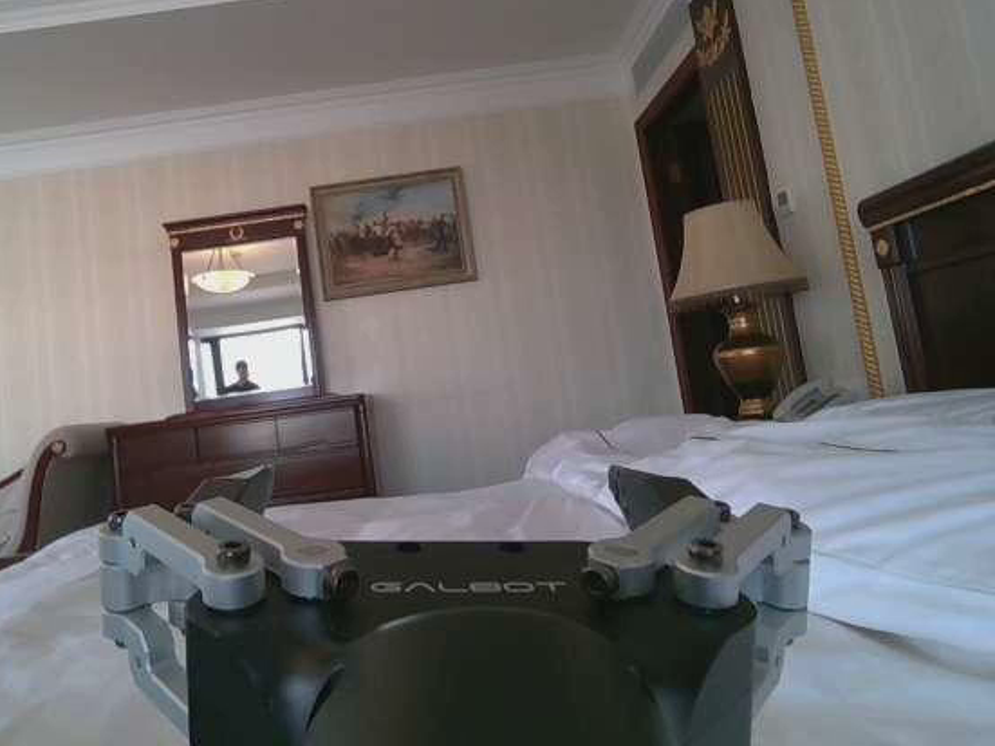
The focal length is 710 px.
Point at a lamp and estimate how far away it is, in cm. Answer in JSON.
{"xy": [732, 259], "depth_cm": 221.9}
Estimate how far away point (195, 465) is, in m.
3.074
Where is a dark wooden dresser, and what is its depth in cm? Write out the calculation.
Position in the image: (315, 438)
Opposite edges: (114, 469), (369, 443)
Size in pixels = √((369 - 114)² + (469 - 443)²) = 256 px
True size ≈ 112.4 cm
Distance from the camera = focal length × true size / size in pixels = 710 × 112.4 / 256 = 311.7 cm
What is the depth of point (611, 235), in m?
3.636
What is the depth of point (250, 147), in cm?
372.7
